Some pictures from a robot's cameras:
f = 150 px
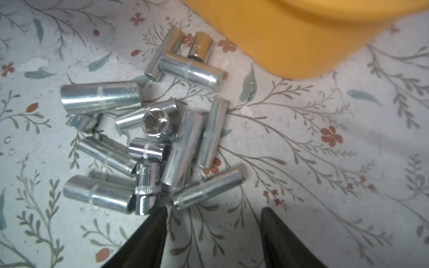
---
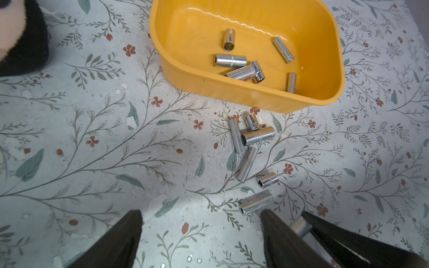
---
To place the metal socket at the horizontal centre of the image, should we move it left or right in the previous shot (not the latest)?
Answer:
right
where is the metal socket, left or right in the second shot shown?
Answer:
right
